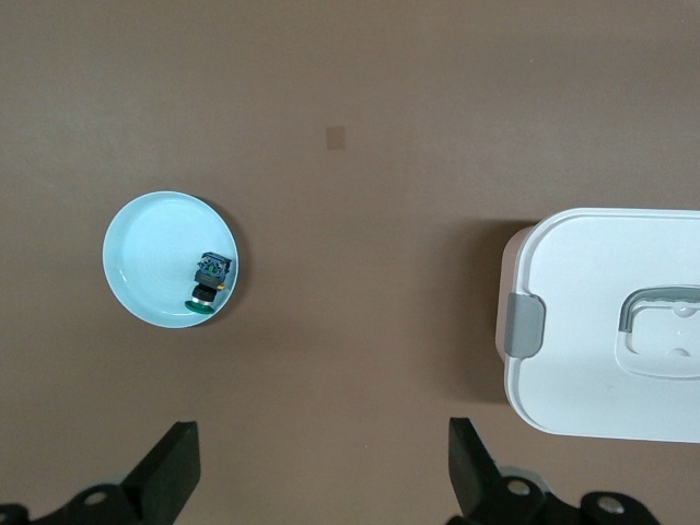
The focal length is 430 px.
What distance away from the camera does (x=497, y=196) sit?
0.558 meters

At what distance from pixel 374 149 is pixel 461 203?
0.442 ft

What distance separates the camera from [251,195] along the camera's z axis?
569mm

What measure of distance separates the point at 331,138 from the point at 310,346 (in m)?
0.284

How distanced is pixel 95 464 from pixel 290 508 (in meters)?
0.301

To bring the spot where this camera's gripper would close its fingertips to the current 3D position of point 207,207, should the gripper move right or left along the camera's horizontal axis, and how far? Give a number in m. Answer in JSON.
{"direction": "left", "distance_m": 0.181}

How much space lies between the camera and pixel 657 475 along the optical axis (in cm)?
60.4

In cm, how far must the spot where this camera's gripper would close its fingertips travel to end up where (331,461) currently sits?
50.7

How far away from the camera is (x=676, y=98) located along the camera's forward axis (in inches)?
20.99

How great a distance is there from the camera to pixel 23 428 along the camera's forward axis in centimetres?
62.8

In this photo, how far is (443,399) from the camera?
60.0 centimetres

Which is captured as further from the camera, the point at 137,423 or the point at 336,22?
the point at 137,423

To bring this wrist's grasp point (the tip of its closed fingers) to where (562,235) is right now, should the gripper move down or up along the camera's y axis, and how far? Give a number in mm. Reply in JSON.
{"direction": "up", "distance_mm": 93}

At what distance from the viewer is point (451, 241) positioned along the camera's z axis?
56.8 cm

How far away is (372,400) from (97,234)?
1.472ft

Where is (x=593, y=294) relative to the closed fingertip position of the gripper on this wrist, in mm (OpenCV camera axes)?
(249, -35, 254)

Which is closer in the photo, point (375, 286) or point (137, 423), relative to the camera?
point (375, 286)

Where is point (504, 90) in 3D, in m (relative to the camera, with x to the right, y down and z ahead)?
(0.193, -0.226, 0.539)

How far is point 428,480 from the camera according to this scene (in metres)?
0.618

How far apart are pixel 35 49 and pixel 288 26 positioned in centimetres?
33.3

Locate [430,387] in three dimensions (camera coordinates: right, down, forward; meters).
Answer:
(0.109, 0.170, 0.598)

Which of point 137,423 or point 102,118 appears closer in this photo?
point 102,118

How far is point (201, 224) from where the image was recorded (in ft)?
1.877

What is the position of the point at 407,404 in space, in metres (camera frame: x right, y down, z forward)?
(0.077, 0.195, 0.603)

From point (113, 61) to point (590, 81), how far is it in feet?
2.022
